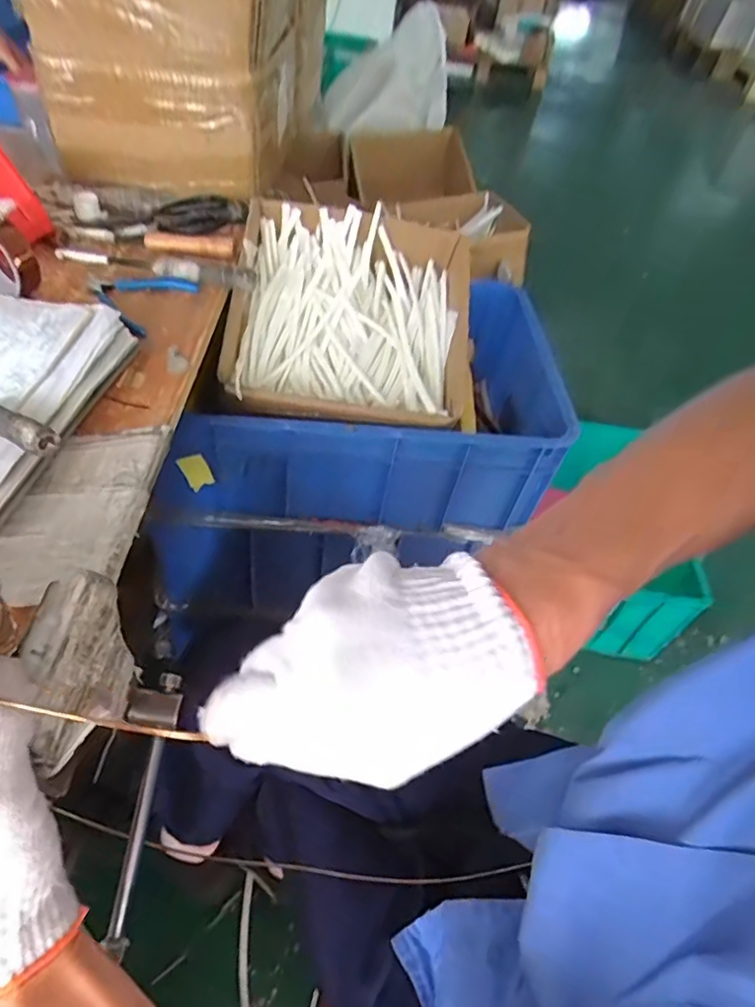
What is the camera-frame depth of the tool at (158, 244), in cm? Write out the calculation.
Edge pixels: (93, 247), (242, 239)
True size across the line of sight ~ 20.3 cm
Apparent size = sqrt((242 - 93)**2 + (247 - 239)**2) = 149 px
Focal length ~ 600 px
Depth = focal length * true size / apparent size = 600 * 20.3 / 149 = 81.7 cm
